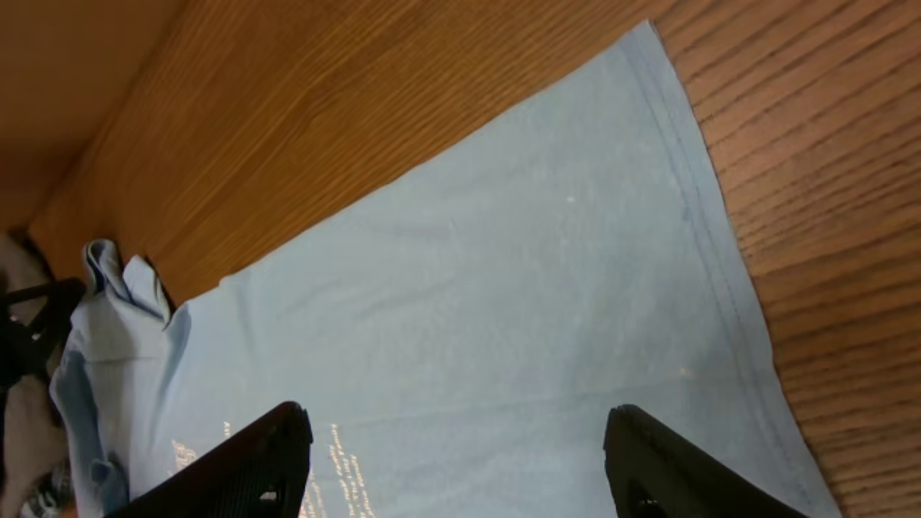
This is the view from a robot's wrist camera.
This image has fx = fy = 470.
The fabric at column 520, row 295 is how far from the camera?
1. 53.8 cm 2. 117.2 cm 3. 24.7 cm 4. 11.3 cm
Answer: 3
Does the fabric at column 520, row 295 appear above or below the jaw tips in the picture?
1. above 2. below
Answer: 1
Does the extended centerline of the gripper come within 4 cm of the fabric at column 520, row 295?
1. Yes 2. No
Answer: 2
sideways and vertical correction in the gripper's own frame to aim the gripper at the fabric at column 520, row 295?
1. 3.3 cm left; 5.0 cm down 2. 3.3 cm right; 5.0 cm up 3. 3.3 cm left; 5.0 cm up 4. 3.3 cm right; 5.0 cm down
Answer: 4
